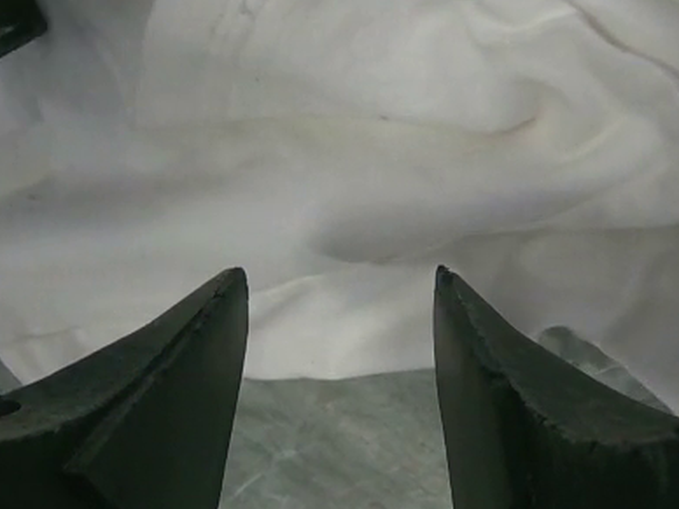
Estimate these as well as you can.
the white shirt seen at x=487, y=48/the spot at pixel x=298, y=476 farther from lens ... the spot at pixel x=298, y=476
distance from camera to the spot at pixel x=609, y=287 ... 15 centimetres
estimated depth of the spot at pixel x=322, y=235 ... 17 centimetres
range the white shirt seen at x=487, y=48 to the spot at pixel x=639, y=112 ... 3 centimetres
